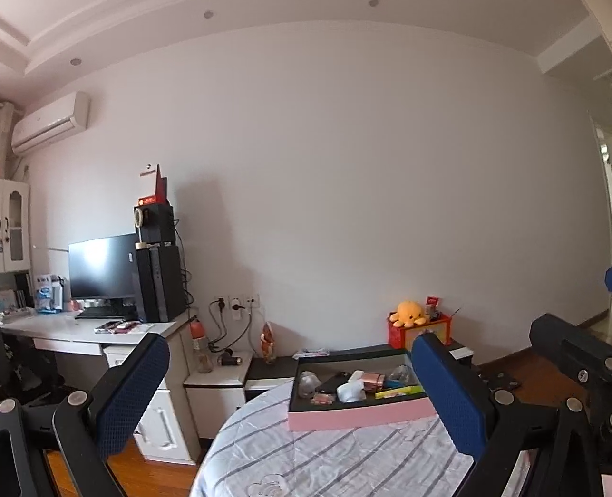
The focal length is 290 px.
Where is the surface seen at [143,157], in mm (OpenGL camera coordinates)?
(-1017, 577, -1582)

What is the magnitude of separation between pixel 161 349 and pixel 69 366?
2.435 metres

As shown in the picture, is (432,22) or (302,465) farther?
(432,22)

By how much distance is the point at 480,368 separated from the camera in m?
1.666

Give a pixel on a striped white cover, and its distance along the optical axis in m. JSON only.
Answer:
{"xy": [343, 484], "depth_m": 0.318}

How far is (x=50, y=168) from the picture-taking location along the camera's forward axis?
1.545m

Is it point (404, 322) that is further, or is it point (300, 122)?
point (300, 122)

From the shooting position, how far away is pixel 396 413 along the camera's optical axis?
18.22 inches

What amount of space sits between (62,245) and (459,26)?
340.2cm

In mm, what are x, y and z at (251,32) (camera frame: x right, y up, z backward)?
(-350, 1500, -1602)

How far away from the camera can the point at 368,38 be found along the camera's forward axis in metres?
1.638

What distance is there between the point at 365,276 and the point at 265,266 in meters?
0.570

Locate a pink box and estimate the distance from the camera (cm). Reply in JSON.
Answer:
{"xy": [357, 416], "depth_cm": 46.7}

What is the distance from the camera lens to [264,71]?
1.611 m

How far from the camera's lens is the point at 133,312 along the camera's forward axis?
137.6 centimetres

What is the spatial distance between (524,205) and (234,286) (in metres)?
2.080

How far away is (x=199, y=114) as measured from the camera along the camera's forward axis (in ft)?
5.234

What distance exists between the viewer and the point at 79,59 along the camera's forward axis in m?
1.324

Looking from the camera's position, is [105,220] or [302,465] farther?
[105,220]
